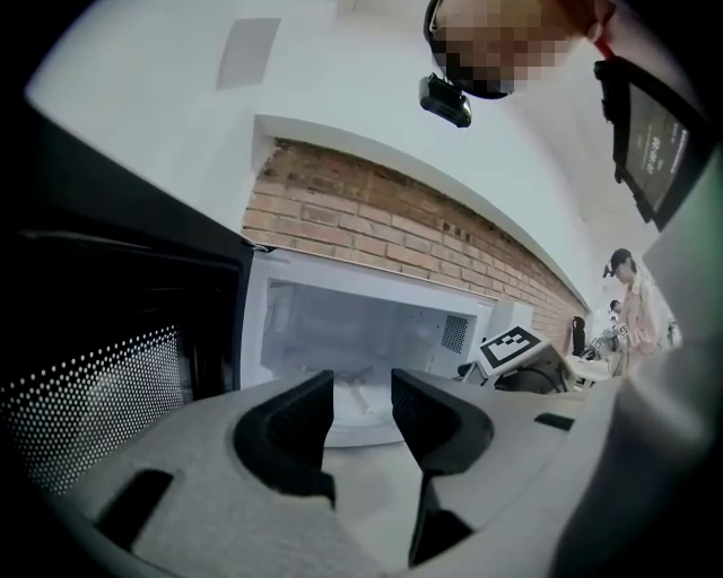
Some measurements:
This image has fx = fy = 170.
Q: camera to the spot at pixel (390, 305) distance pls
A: The camera is 47.3 cm from the spot at pixel (390, 305).
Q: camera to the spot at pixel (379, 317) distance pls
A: The camera is 47.0 cm from the spot at pixel (379, 317).
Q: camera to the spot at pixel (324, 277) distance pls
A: The camera is 16.3 cm from the spot at pixel (324, 277).
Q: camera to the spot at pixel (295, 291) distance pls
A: The camera is 39.5 cm from the spot at pixel (295, 291).
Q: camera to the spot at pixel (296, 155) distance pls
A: The camera is 47.6 cm from the spot at pixel (296, 155).
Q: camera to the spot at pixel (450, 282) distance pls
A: The camera is 65.5 cm from the spot at pixel (450, 282).
